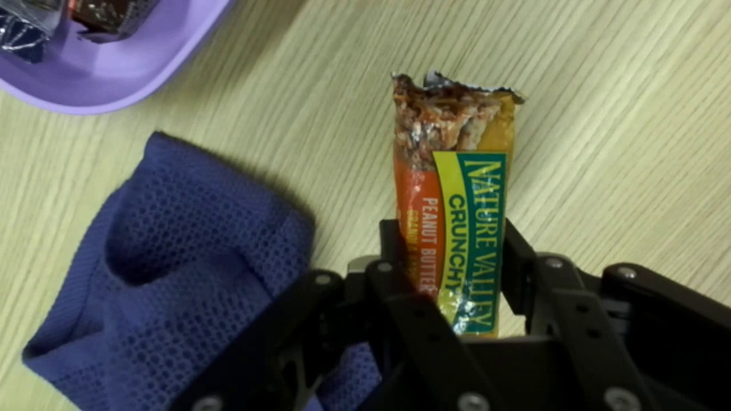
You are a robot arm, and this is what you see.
<question>please estimate depth for the spot at (501, 33)
[A] 0.121 meters
[B] 0.313 meters
[C] 0.195 meters</question>
<answer>C</answer>
<question>Who's farther from the camera here, the spot at (538, 376) or the spot at (85, 290)?
[A] the spot at (85, 290)
[B] the spot at (538, 376)</question>
<answer>A</answer>
<question>Taking depth into account, what's the distance between the spot at (538, 376) and the spot at (338, 285)?
[A] 0.056 meters
[B] 0.095 meters
[C] 0.163 meters</question>
<answer>A</answer>
